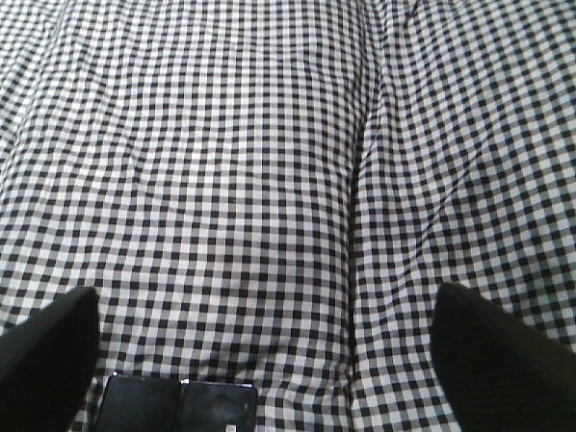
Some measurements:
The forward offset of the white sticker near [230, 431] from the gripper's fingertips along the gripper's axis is 281mm.
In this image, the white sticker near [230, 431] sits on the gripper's left.
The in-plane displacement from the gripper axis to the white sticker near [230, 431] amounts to 39mm to the left and 338mm down.
